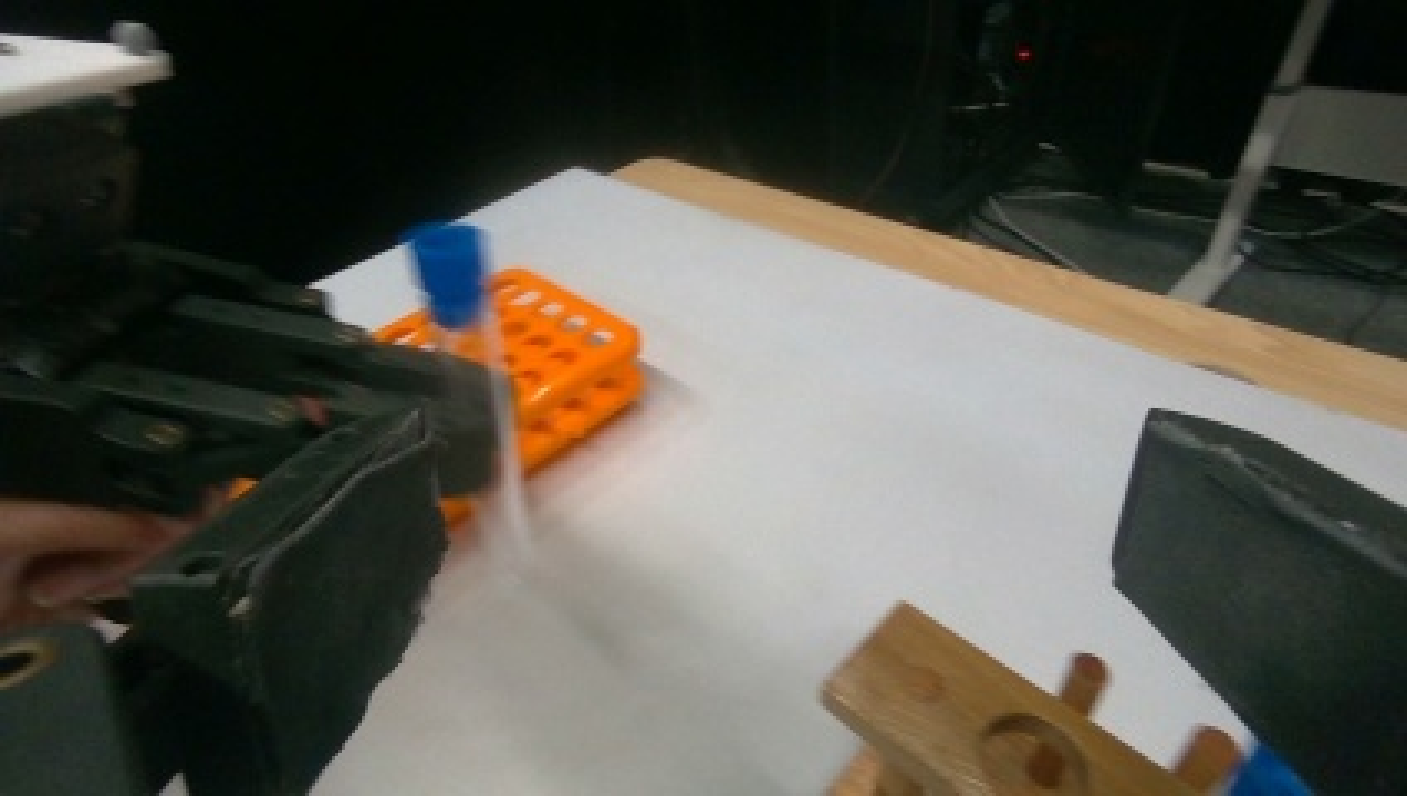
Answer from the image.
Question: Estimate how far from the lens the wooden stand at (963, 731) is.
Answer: around 16.3 centimetres

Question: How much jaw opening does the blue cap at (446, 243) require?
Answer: around 1.3 centimetres

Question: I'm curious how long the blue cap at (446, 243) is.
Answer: around 2.2 centimetres

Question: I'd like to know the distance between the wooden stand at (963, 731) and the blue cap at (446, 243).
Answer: around 15.8 centimetres

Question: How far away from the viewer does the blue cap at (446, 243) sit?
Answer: around 15.5 centimetres

